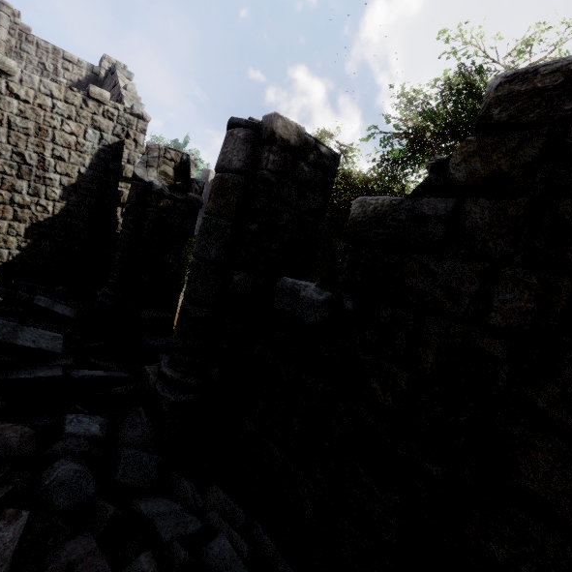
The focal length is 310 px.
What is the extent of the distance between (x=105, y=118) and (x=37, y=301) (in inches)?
299

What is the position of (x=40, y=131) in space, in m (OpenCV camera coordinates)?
(-8.12, -5.14, 9.98)

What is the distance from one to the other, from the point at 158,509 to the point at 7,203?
11547 millimetres

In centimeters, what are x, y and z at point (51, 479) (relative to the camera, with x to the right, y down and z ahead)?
(-225, 186, 300)

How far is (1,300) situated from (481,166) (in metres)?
9.02

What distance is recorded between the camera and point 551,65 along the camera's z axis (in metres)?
2.01

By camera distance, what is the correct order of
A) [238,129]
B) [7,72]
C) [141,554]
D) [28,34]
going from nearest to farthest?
[141,554]
[238,129]
[7,72]
[28,34]

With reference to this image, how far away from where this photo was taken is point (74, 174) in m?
10.8

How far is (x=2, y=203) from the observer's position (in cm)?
985

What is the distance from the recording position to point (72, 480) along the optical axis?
3.08 m

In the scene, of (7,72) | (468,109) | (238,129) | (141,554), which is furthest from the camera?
(7,72)

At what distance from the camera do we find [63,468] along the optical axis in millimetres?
3093

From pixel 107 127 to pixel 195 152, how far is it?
94.3ft

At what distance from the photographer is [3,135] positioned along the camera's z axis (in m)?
9.48

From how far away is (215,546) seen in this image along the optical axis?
281 cm

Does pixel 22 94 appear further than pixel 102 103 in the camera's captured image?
No

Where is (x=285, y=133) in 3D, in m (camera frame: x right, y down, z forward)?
(-0.01, -1.97, 3.91)

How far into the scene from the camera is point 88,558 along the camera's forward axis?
246cm

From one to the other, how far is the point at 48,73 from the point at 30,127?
10.4 metres

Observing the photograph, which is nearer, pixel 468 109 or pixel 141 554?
pixel 141 554

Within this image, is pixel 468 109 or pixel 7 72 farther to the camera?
pixel 7 72

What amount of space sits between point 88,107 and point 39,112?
1.49 metres

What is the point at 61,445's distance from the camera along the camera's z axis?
353cm
